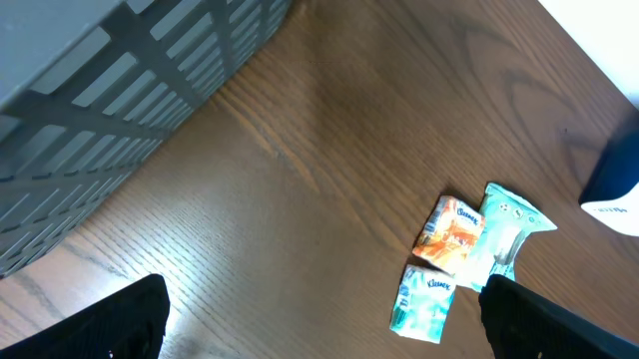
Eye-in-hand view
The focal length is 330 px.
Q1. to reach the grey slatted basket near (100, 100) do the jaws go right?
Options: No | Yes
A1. No

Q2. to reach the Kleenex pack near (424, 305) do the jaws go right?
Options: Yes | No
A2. Yes

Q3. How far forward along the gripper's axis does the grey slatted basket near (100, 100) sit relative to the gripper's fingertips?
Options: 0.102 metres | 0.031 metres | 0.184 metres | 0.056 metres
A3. 0.056 metres

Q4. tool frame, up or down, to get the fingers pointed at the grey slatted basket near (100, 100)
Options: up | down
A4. up

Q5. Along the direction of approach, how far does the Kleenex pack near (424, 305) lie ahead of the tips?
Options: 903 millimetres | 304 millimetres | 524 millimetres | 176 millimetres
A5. 176 millimetres

